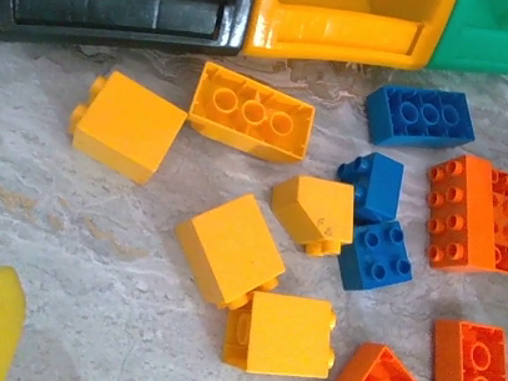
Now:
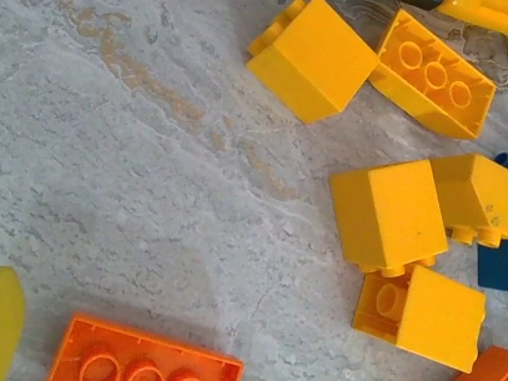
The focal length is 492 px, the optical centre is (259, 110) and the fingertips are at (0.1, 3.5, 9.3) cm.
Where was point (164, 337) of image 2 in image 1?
out of view
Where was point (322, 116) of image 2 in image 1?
[149, 176]
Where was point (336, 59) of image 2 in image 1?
[141, 125]
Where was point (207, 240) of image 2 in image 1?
[60, 318]
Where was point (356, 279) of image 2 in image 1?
[219, 315]
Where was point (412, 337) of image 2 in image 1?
[261, 360]
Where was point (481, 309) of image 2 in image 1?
[329, 315]
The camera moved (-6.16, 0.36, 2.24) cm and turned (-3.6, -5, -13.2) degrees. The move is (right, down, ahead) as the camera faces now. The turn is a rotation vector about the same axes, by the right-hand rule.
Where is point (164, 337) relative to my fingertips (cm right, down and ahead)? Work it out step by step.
In image 1: out of view, so can't triangulate
Depth by eye ≈ 18.1 cm
Right of the camera = (x - centre x) * depth / focal length = (164 - 259) * 18.1 / 492 = -3.5 cm
Down from the camera = (y - centre y) * depth / focal length = (337 - 110) * 18.1 / 492 = 8.4 cm
From the fingertips = (right, down, depth) - fingertips = (-3.5, 8.4, 18.1) - (0.1, 3.5, 9.3) = (-3.6, 4.9, 8.8) cm
Between the fingers? no
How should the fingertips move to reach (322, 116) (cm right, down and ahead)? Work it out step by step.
In image 1: (149, 176)
Lens distortion: small
With the camera's turn undone = (149, 176) rotated by (3.6, 5, 13.2) degrees = (185, 123)
Disparity in x = 185 - 322 = -137 px
Pixels from centre = 185 - 259 = -74 px
Depth = (focal length * move right - pixels from centre * move ahead) / disparity = (492 * (-6.16) - (-74) * 2.24) / (-137) = (-3030.72 - (-165.76)) / (-137) = -2864.96 / (-137) = 20.9 cm
Right of the camera = (x - centre x) * depth / focal length = (322 - 259) * 20.9 / 492 = 2.7 cm
Down from the camera = (y - centre y) * depth / focal length = (116 - 110) * 20.9 / 492 = 0.3 cm
From the fingertips = (right, down, depth) - fingertips = (2.7, 0.3, 20.9) - (0.1, 3.5, 9.3) = (2.6, -3.2, 11.6) cm
Between the fingers? no
